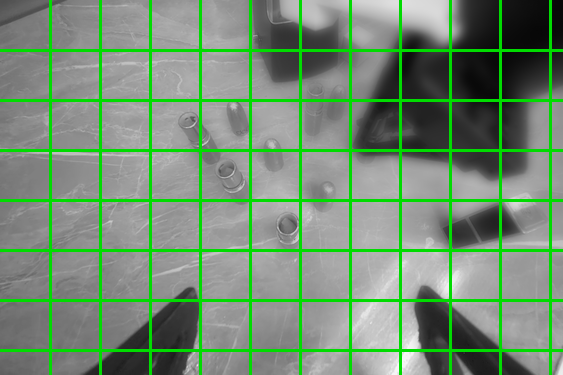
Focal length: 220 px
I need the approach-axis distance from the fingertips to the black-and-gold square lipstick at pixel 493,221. about 6.8 cm
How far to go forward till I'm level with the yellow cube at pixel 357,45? about 25.5 cm
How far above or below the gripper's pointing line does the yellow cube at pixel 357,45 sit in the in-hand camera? 9.5 cm up
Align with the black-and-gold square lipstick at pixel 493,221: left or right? right
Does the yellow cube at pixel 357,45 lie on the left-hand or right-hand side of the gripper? right
